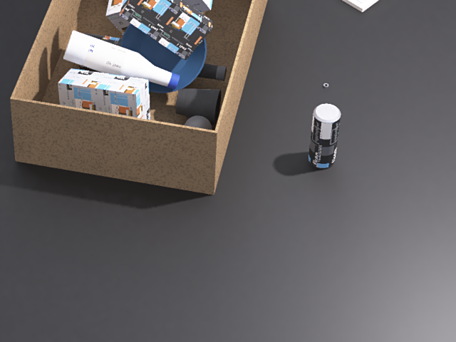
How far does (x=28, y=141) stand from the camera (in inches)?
119.10

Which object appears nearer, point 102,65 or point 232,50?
point 102,65

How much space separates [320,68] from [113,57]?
471mm

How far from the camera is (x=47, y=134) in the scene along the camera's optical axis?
3000 millimetres

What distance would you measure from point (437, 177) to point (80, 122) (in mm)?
715

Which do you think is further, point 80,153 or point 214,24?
point 214,24

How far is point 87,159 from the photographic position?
303.0 centimetres

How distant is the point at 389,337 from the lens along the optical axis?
9.212 ft

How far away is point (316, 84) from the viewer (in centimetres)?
326.2

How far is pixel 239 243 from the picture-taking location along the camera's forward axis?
2.95m

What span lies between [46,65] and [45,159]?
23.0 centimetres

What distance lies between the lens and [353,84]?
326.6 centimetres

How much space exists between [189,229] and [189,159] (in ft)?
0.44

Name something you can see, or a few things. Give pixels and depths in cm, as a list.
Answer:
- bottle (115, 60): 308.9 cm
- box (169, 23): 309.9 cm

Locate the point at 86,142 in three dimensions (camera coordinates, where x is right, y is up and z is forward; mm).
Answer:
(-272, 54, 2996)

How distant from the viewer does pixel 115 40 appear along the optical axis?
321.4 cm

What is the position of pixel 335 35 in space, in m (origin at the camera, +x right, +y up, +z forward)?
(0.232, 0.294, 3.372)

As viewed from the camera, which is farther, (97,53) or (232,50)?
(232,50)
